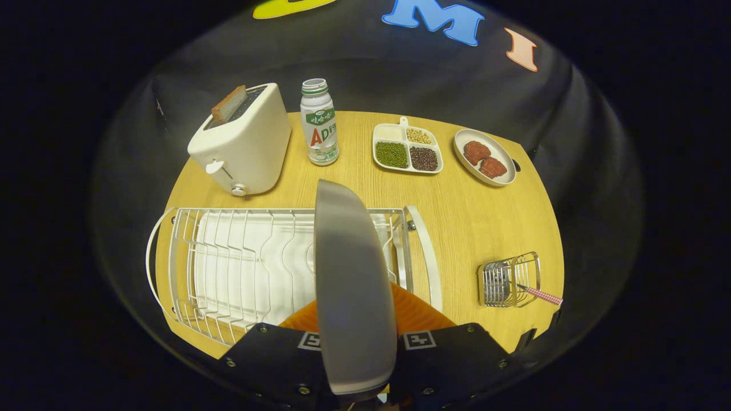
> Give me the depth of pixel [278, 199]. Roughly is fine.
It's 0.31 m away.
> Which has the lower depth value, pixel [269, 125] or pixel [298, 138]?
Pixel [269, 125] is closer to the camera.
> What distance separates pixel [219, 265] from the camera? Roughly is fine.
Its depth is about 0.24 m.
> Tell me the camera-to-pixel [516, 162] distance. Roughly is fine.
Depth: 0.44 m.
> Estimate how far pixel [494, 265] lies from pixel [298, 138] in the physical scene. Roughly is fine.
0.51 m or so.
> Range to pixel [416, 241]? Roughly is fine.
I'd estimate 0.31 m.
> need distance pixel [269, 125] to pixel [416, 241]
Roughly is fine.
Around 0.34 m, point to point.
